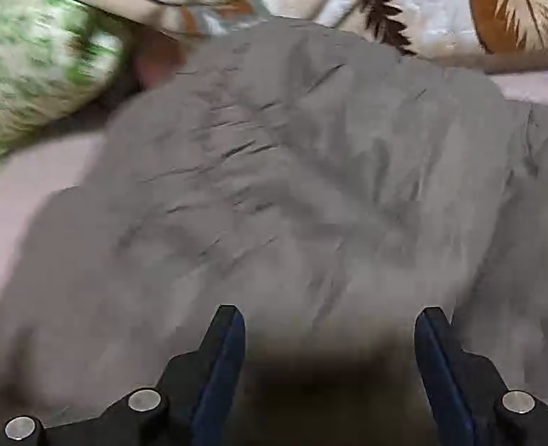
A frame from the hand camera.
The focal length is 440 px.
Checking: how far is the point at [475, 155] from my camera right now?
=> 7.4 inches
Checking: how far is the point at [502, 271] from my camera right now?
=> 6.3 inches
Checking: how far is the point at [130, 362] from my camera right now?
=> 8.1 inches
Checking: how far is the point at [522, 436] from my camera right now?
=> 2.5 inches
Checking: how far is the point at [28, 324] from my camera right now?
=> 10.2 inches
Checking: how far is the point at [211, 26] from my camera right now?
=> 16.0 inches
